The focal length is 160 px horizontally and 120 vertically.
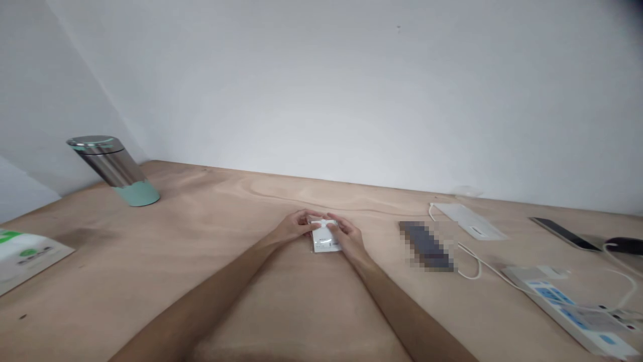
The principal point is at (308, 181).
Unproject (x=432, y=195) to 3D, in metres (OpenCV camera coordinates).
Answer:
(0.564, 0.083, 0.720)

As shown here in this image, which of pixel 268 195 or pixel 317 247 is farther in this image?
pixel 268 195

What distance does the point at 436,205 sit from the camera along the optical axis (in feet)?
2.094

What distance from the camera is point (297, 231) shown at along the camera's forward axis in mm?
356

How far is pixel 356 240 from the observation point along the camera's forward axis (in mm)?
342

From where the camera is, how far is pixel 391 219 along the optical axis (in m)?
0.521

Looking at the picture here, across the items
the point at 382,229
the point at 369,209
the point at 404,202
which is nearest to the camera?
the point at 382,229

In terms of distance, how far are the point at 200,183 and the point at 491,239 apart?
994mm

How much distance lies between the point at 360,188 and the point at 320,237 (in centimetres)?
36.6

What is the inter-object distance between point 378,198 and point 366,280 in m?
0.384

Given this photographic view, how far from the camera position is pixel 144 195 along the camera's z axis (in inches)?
15.72

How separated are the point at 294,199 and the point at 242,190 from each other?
0.180 meters

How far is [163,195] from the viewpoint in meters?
0.473

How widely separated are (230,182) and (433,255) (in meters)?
0.702

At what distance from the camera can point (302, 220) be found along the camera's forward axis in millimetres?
413

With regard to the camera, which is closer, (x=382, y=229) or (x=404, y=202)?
(x=382, y=229)

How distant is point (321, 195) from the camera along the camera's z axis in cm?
56.6

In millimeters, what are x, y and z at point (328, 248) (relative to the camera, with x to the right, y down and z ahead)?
(47, 209, 374)

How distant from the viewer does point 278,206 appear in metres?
0.489

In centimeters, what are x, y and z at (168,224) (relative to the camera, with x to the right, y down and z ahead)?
(-33.3, 13.5, 37.6)

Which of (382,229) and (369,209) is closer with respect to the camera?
(382,229)

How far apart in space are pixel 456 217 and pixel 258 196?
0.730m

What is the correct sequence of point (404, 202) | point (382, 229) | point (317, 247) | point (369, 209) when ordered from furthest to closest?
point (404, 202)
point (369, 209)
point (382, 229)
point (317, 247)
